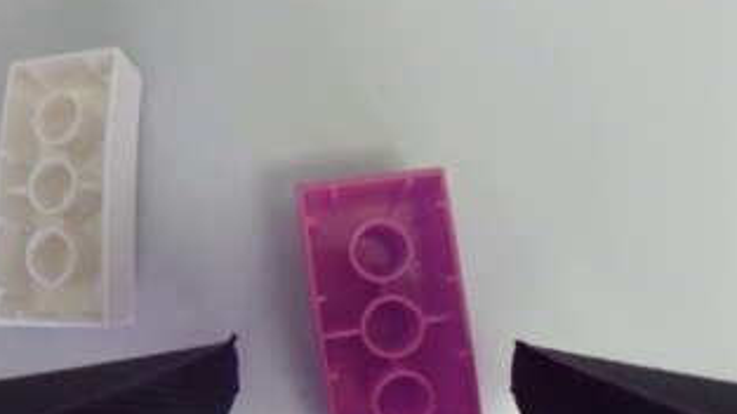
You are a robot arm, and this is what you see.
What's farther from the viewpoint: point <142, 5> or the long red brick at <392, 318>? -> Point <142, 5>
Verify: point <307, 3> has smaller depth from the camera than the long white brick at <67, 187>. (Y/N) -> N
camera to point <182, 139> distance pls
(in centimetres) Round it. -> 13cm
i need the depth for point <399, 311>
(in centimetres) Round it. -> 11cm
What is the distance between the camera and point <1, 368>, in centimetres? Round it. -> 12cm
Is the separation between point <509, 236> and the camera under 20cm? (Y/N) -> Y
So how far away from us is point <262, 349> in this picture, in centimetres? Round it. -> 13cm
